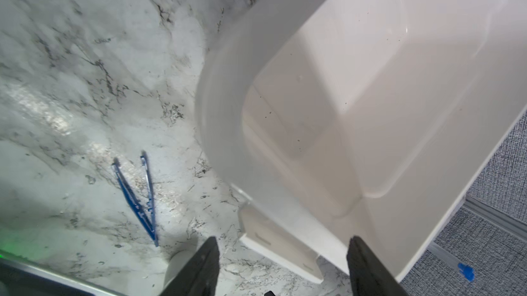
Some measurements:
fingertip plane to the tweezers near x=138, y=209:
10.8 cm
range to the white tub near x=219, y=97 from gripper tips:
6.9 cm
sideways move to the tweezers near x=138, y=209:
15.2 cm to the left
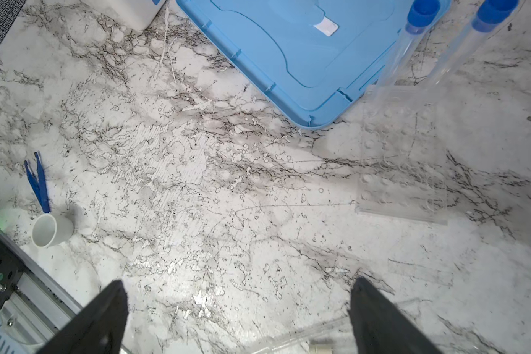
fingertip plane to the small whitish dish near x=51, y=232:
22.7 cm
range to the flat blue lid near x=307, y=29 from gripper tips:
34.7 cm
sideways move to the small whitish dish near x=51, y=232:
26.6 cm to the left
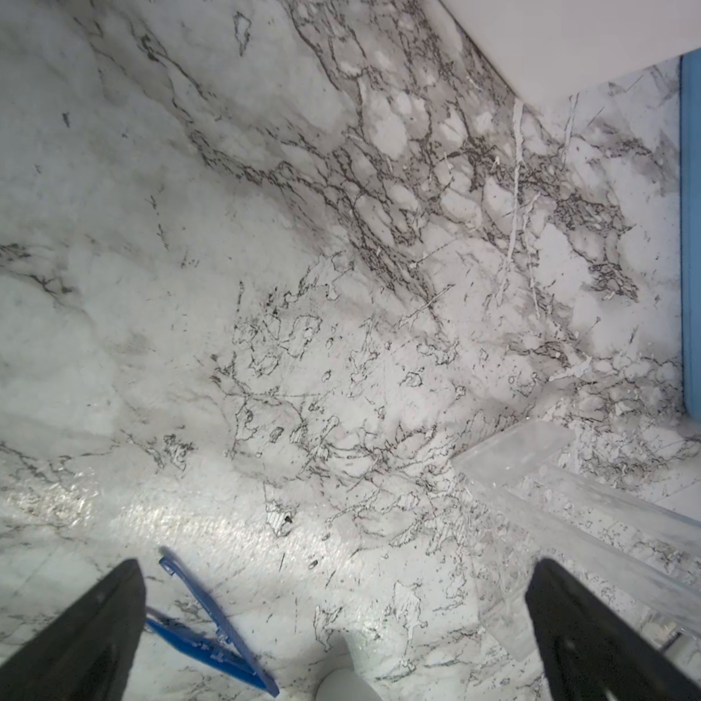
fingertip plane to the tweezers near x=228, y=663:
5.9 cm
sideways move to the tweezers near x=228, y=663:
5.6 cm to the left
